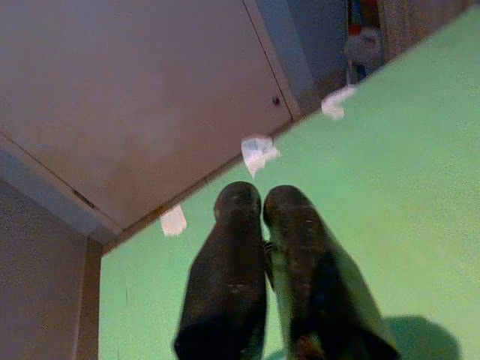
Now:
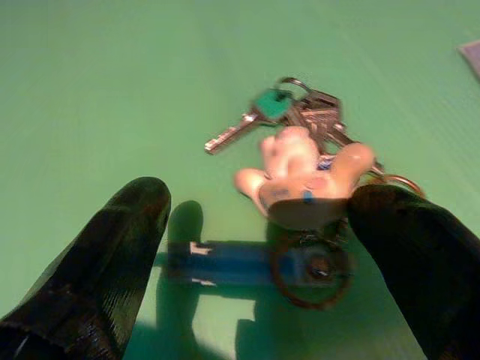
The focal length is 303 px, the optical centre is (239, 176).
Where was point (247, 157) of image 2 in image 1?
out of view
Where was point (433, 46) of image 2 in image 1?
out of view
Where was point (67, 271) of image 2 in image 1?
on the gripper
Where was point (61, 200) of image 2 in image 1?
out of view
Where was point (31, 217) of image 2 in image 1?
out of view
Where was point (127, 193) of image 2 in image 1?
on the gripper
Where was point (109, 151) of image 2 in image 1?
out of view
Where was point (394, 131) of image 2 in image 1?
out of view
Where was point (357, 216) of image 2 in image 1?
on the gripper
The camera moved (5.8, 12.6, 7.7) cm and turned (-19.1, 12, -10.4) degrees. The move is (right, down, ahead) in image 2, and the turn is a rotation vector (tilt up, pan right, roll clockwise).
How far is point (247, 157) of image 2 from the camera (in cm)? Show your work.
Match in image 1: out of view, so can't triangulate
Depth ≈ 13.3 cm
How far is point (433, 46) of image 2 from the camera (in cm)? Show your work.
Match in image 1: out of view, so can't triangulate
Depth ≈ 14.2 cm
